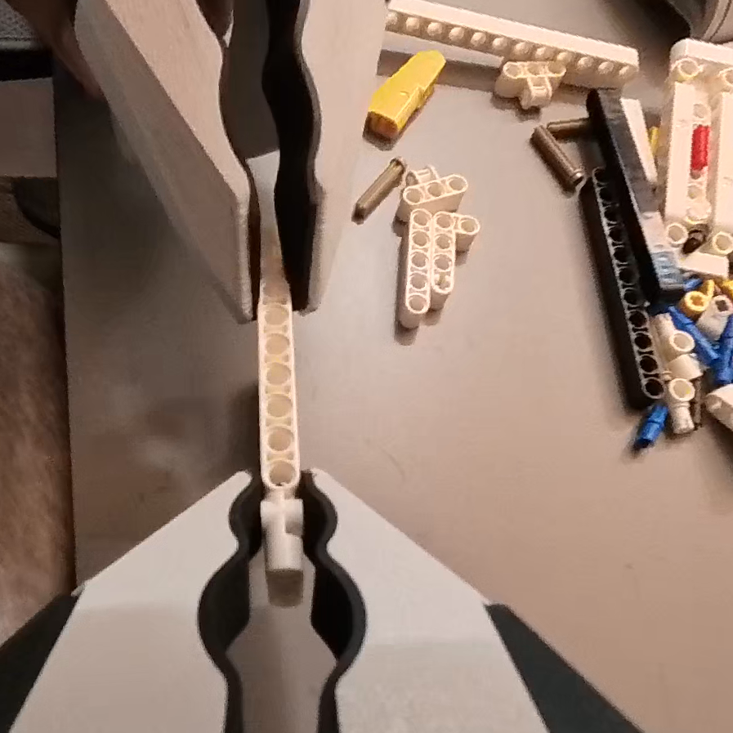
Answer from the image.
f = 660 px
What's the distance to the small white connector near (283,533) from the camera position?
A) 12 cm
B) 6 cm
A)
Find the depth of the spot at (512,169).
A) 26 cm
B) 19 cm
A)
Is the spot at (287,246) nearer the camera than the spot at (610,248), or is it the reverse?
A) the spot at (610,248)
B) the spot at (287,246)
B)
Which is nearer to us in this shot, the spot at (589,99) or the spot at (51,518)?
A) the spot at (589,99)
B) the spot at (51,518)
B)
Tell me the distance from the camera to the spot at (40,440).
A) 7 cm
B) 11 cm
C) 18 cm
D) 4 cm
C)
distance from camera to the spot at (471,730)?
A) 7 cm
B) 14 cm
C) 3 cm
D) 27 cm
A)
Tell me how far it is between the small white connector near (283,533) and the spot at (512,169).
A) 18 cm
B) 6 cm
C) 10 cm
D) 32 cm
A)
